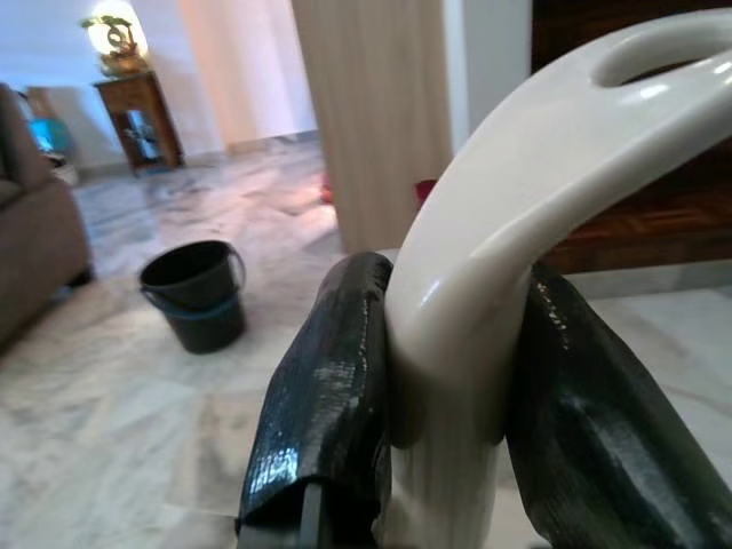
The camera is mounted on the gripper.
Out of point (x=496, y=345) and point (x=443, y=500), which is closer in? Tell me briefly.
Looks like point (x=496, y=345).
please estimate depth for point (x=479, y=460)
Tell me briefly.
About 83 millimetres from the camera.
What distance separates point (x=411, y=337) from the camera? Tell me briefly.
It's roughly 61 millimetres from the lens.
